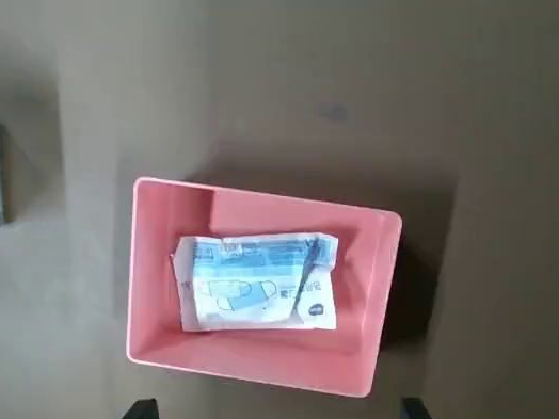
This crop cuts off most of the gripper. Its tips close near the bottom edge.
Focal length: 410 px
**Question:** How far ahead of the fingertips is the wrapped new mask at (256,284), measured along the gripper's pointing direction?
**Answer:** 16.8 inches.

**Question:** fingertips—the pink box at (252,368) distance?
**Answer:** 16.3 inches.

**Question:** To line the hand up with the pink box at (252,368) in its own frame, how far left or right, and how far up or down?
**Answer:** Left by 2.5 inches, down by 5.5 inches.

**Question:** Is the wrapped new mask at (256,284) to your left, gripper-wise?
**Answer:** Yes.

